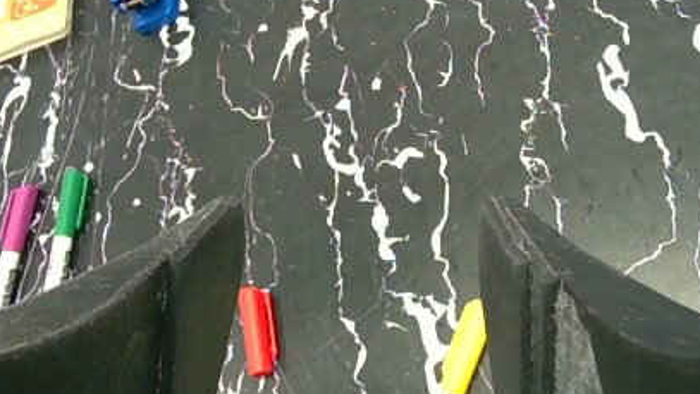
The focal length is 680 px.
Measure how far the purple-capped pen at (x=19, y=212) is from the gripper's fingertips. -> 33.3 cm
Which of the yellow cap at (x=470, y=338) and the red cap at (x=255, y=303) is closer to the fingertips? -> the yellow cap
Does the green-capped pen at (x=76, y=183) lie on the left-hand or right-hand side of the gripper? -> left
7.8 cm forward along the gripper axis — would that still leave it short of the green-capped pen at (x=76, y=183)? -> yes
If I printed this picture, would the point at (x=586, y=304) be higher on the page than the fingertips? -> no
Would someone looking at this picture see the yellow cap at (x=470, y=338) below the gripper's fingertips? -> yes
